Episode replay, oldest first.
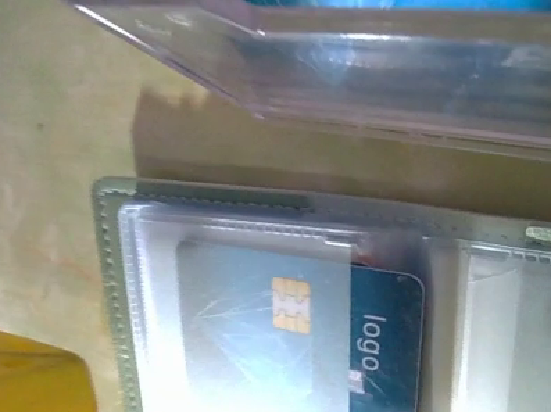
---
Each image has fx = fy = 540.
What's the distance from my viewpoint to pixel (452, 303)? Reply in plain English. It's about 9.1 cm away.
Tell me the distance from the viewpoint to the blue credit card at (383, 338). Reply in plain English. The camera is 9.7 cm from the blue credit card at (383, 338).
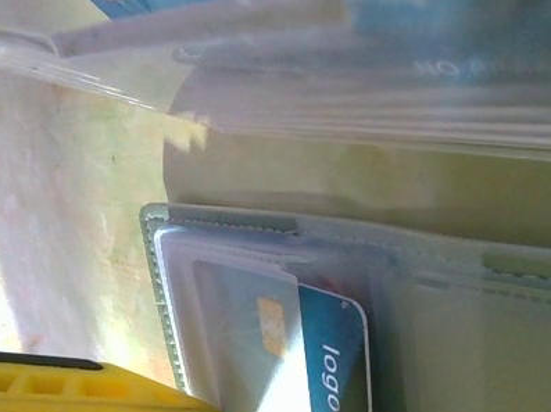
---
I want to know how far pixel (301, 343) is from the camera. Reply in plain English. About 9.2 cm from the camera.
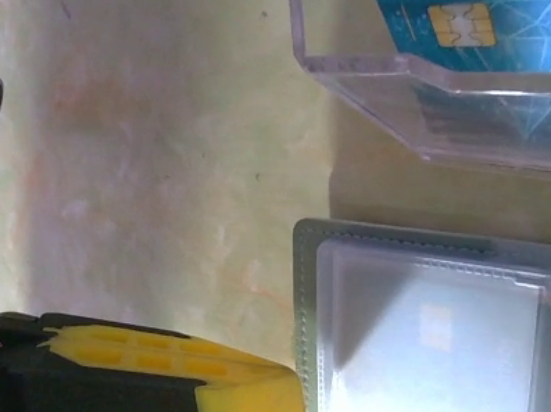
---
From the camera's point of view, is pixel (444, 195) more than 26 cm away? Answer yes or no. no
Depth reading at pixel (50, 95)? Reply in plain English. 27.6 cm from the camera.
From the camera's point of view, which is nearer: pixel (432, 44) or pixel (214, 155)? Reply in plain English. The nearer one is pixel (432, 44).
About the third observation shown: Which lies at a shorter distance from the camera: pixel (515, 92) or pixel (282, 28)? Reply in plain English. The nearer one is pixel (515, 92).
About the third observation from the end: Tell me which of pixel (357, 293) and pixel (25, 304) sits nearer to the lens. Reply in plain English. Pixel (357, 293) is nearer.
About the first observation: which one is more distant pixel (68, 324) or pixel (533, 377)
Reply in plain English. Pixel (68, 324), it's more distant.
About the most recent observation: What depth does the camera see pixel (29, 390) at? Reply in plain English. About 10.7 cm from the camera.
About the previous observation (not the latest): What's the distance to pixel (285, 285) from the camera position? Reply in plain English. I'd say 9.2 cm.
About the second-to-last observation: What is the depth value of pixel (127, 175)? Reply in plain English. Around 16.1 cm.
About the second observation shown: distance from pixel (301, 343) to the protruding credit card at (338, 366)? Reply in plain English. ~0.9 cm
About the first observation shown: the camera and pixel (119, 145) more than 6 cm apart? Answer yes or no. yes
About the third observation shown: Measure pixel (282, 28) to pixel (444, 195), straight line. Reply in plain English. About 7.0 cm, straight-line.
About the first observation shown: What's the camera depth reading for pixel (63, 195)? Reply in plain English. Its depth is about 15.7 cm.
